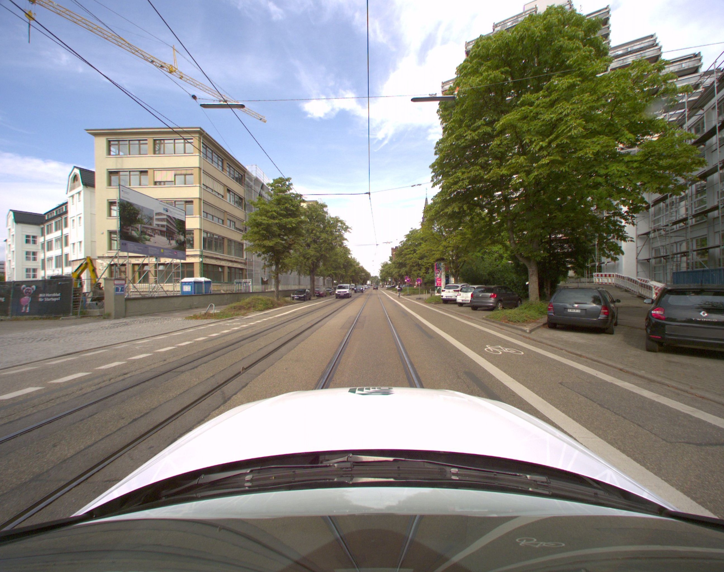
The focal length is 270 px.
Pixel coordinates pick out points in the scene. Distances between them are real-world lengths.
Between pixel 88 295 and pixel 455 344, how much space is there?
18.7 meters

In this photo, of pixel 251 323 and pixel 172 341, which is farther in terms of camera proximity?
pixel 251 323

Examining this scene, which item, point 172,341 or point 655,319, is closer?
point 655,319

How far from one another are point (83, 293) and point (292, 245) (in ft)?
44.1

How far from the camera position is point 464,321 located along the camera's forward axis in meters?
11.5

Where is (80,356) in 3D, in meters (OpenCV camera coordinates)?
(-6.96, 1.72, 6.58)

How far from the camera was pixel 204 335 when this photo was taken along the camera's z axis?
8918 millimetres

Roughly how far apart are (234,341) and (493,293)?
12988 mm

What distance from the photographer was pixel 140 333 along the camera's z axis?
1010 centimetres

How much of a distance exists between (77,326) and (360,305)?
15617mm

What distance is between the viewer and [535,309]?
42.6ft

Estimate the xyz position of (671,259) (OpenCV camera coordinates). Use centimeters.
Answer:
(2386, -193, 2121)

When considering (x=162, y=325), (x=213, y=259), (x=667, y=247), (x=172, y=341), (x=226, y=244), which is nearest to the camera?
(x=172, y=341)

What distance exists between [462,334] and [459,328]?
1.22 metres

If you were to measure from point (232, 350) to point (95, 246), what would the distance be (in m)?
41.6

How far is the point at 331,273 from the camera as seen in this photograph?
54.9 metres

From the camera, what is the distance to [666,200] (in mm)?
21315

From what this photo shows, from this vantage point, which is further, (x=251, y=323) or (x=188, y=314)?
(x=188, y=314)

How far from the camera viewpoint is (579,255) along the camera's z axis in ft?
54.9

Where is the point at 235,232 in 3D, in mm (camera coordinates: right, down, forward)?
(-20785, -8129, 42698)

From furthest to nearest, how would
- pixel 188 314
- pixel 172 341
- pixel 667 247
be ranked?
pixel 667 247 → pixel 188 314 → pixel 172 341

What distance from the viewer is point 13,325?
1151cm

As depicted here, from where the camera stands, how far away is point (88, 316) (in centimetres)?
1314
